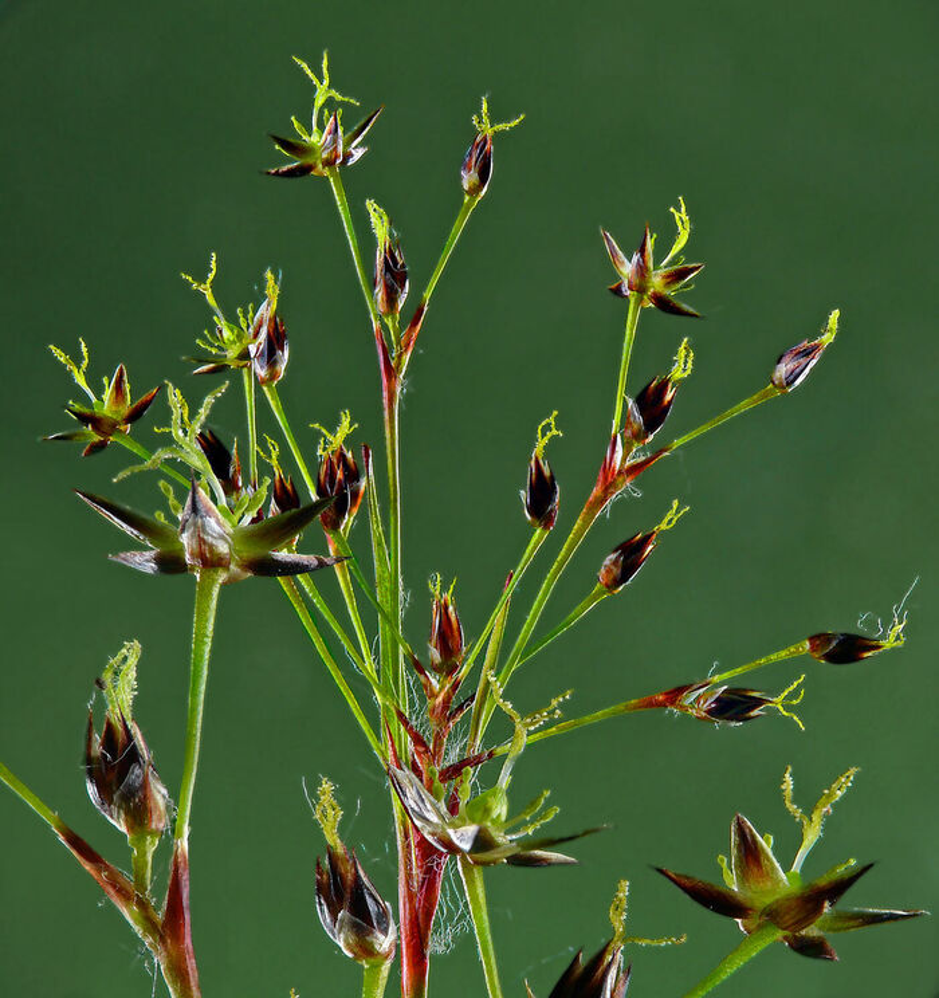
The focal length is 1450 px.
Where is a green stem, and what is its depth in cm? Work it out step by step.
Location: (393, 541)
Edge pixels: (391, 393), (404, 710)
Size in the image = sqrt((404 - 391)^2 + (710 - 393)^2) = 317 px
Real size ≈ 1.2 cm
Depth = focal length * real size / size in the image = 1450 * 1.2 / 317 = 5.5 cm
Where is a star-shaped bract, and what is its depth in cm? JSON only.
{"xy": [782, 895], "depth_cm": 4.8}
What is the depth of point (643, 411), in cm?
5.2
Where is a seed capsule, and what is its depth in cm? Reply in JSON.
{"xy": [124, 777], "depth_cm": 4.5}
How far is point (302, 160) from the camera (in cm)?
5.7
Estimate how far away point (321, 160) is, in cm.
5.7
